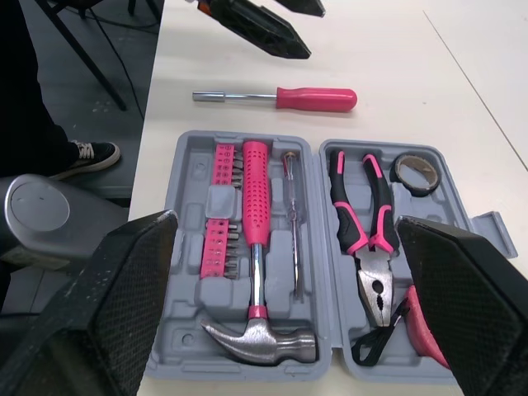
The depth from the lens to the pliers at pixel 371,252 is 24 centimeters.
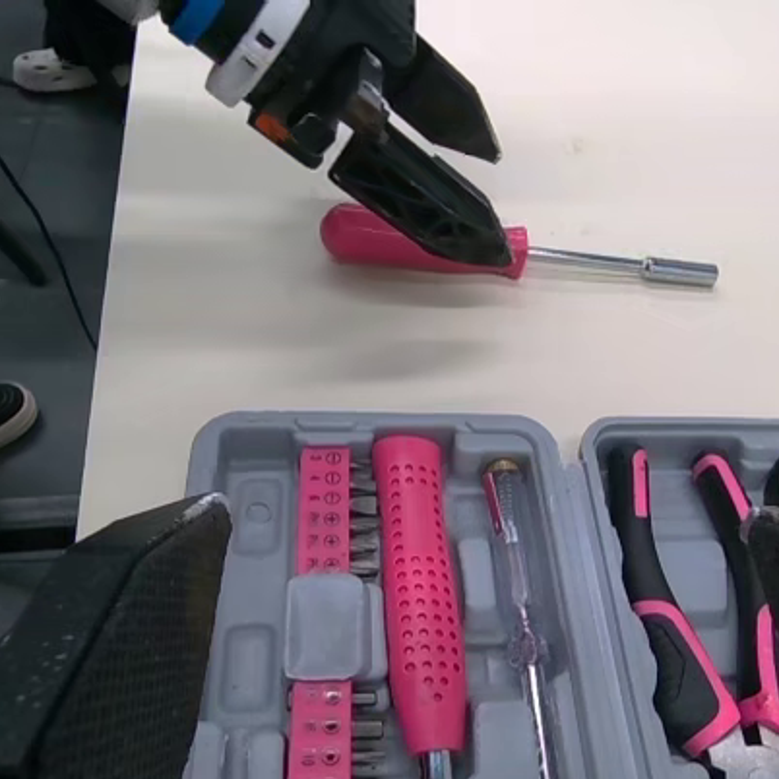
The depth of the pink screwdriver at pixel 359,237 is 30 centimeters.
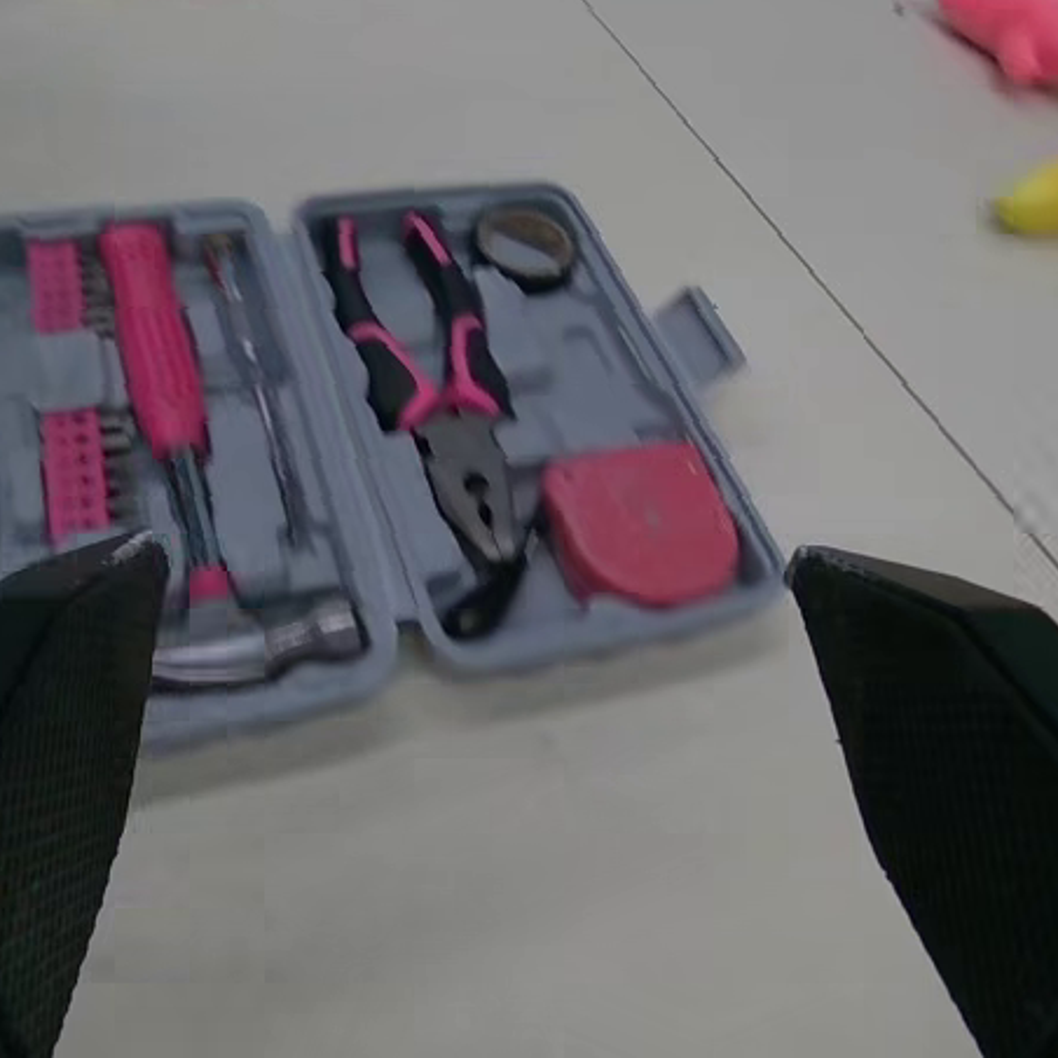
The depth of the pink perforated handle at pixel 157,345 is 29 centimeters.
